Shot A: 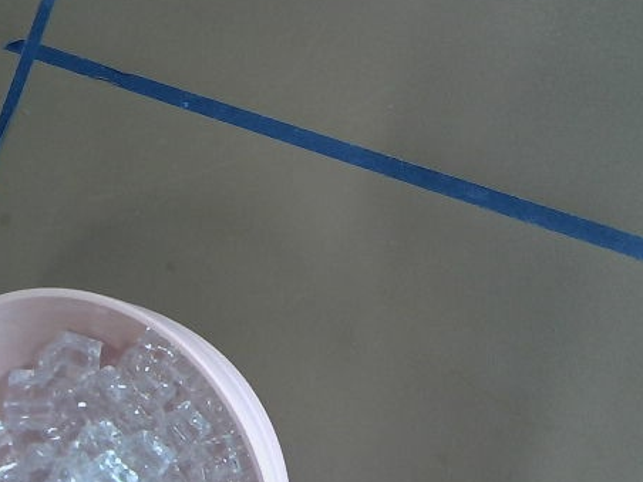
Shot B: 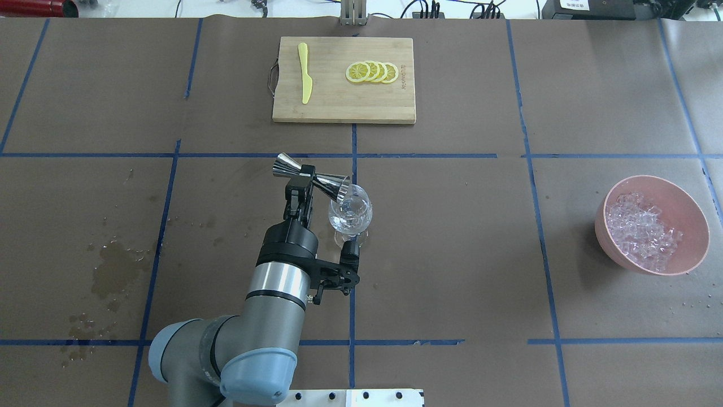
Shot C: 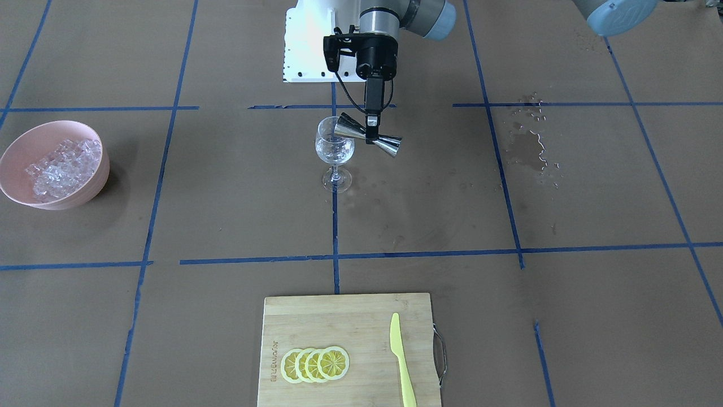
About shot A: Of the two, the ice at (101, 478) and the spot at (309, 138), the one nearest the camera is the ice at (101, 478).
